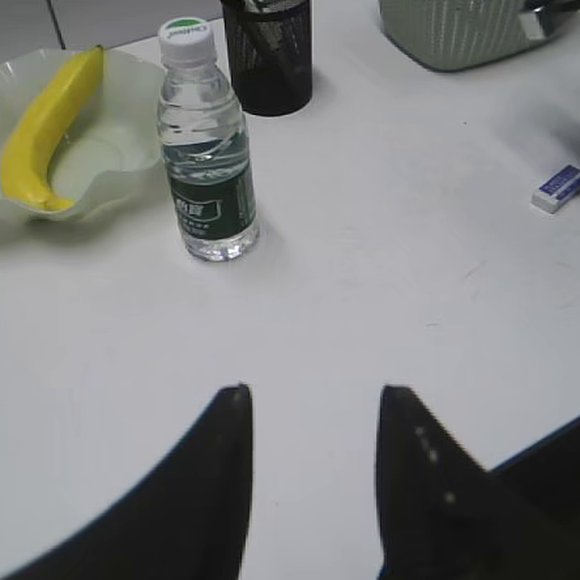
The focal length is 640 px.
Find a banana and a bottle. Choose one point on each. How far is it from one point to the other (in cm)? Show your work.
Banana: at (45, 120), depth ≈ 54.0 cm
Bottle: at (201, 126), depth ≈ 39.9 cm
Gap across the image ≈ 15.6 cm
Depth gap = 54.0 − 39.9 = 14.1 cm
Distance = √(gap across the image² + depth gap²) = √(15.6² + 14.1²) = 21.0 cm
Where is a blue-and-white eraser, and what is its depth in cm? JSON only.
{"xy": [555, 192], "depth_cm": 50.5}
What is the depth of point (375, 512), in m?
0.354
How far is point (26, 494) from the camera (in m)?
0.366
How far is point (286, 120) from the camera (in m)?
0.599
